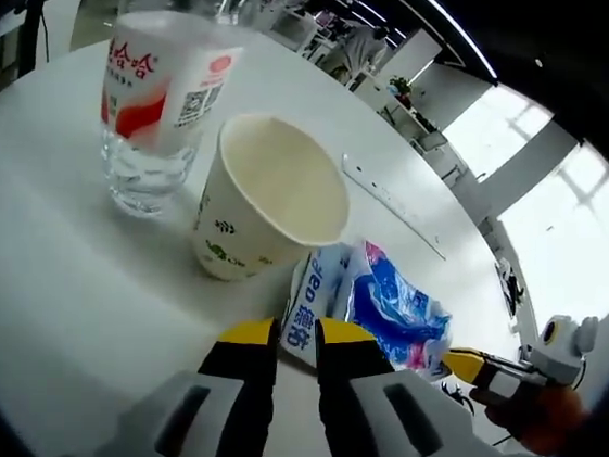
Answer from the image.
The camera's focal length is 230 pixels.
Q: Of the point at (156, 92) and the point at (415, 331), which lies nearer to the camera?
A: the point at (156, 92)
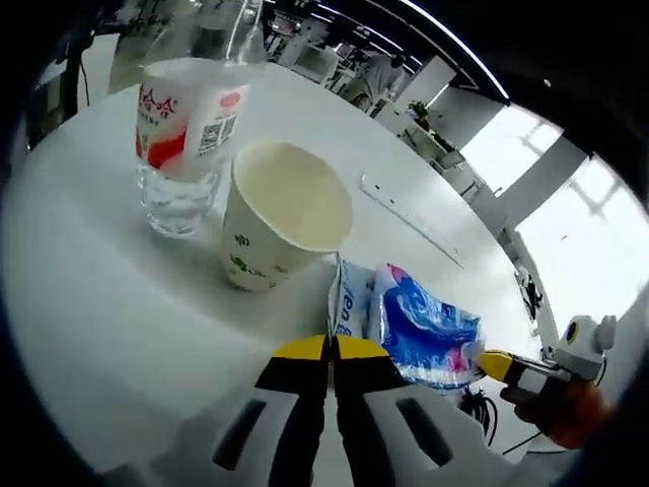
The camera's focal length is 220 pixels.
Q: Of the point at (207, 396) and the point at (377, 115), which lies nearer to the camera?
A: the point at (207, 396)
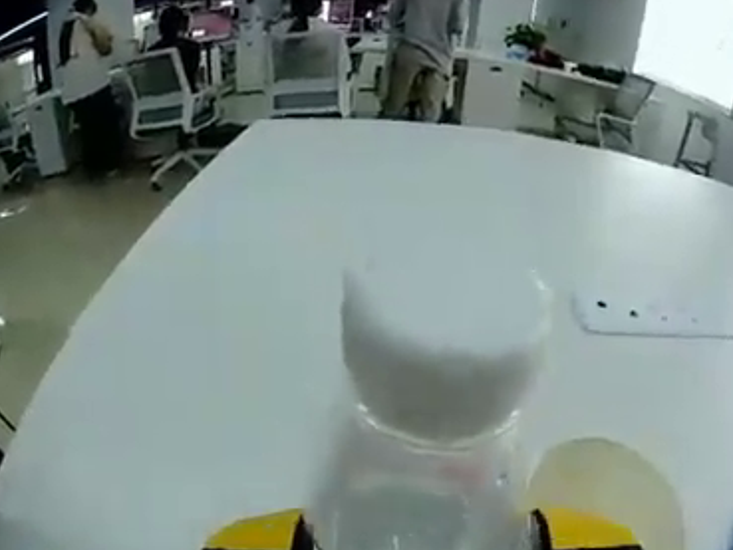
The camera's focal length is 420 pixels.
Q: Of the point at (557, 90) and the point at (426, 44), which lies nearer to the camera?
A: the point at (426, 44)
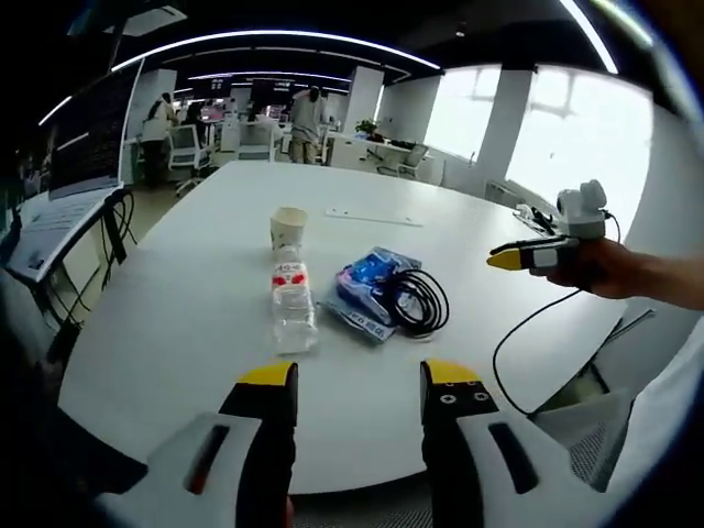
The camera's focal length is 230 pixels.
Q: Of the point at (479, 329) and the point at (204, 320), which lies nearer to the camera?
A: the point at (204, 320)
